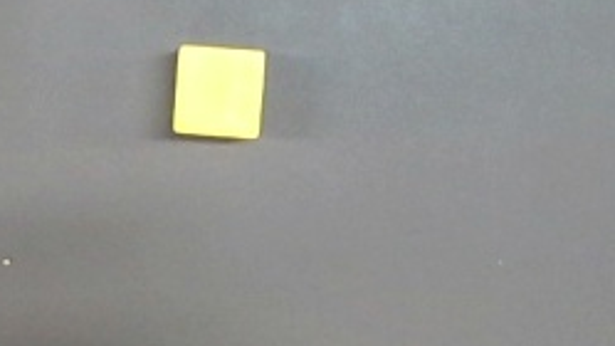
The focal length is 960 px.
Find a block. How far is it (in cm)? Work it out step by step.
Position in the image: (223, 92)
Opposite edges: (216, 139), (221, 45)
Apparent span = √((221 - 216)² + (139 - 45)²) = 94 px
True span ≈ 5.3 cm
Distance = focal length × true span / apparent span = 960 × 5.3 / 94 = 54.1 cm
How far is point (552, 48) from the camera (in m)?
0.581
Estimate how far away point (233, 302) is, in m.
0.613
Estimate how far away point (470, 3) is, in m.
0.576
